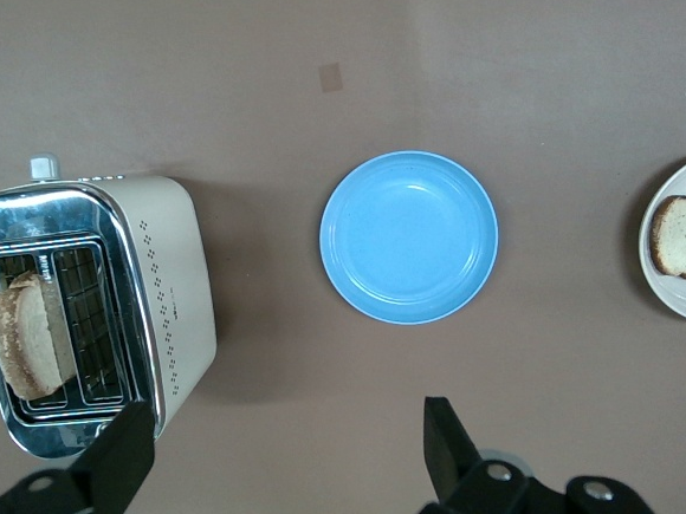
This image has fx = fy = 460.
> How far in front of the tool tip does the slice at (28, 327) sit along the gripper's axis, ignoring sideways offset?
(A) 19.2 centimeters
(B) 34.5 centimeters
(A) 19.2 centimeters
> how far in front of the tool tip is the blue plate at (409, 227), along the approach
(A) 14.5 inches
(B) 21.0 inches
(A) 14.5 inches
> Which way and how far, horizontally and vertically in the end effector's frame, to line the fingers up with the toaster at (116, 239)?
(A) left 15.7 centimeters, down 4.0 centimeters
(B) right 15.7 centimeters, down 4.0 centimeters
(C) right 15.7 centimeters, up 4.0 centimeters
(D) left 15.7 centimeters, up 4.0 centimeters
(D) left 15.7 centimeters, up 4.0 centimeters
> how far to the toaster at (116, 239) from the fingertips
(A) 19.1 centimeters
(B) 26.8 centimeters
(B) 26.8 centimeters
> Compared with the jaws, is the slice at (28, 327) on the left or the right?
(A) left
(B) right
(A) left
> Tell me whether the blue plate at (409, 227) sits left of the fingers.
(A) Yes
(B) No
(B) No
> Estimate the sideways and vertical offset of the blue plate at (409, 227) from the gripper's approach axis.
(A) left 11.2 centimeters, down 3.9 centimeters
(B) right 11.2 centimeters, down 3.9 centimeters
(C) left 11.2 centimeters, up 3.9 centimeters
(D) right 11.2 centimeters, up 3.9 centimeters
(D) right 11.2 centimeters, up 3.9 centimeters
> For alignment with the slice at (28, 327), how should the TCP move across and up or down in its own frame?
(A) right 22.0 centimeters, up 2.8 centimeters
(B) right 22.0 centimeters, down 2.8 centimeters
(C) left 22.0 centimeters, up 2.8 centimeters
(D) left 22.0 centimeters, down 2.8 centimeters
(D) left 22.0 centimeters, down 2.8 centimeters
